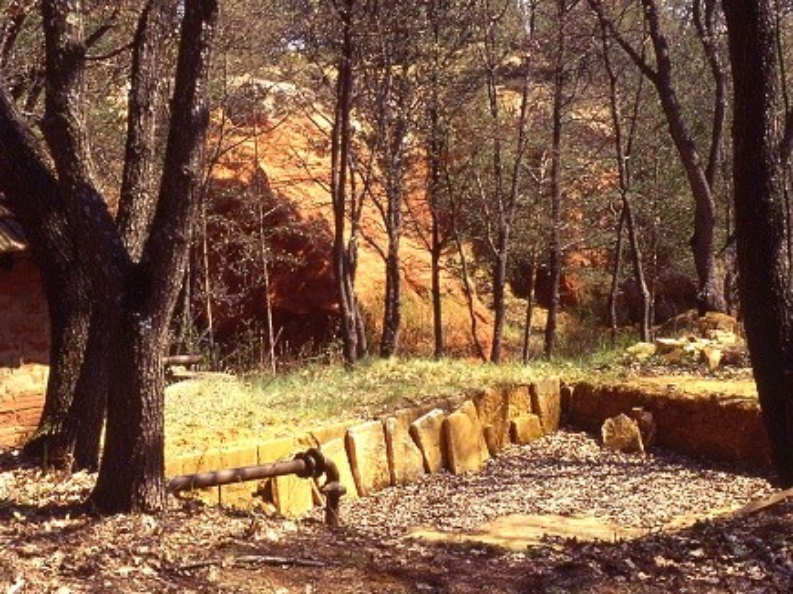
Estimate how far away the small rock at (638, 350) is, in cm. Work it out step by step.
Edge pixels: (625, 349), (656, 350)
Actual size ≈ 37.0 cm
Size in the image = sqrt((656 - 625)^2 + (350 - 349)^2) = 31 px
Focal length ≈ 1200 px
Depth = focal length * actual size / size in the image = 1200 * 37.0 / 31 = 1432.3 cm
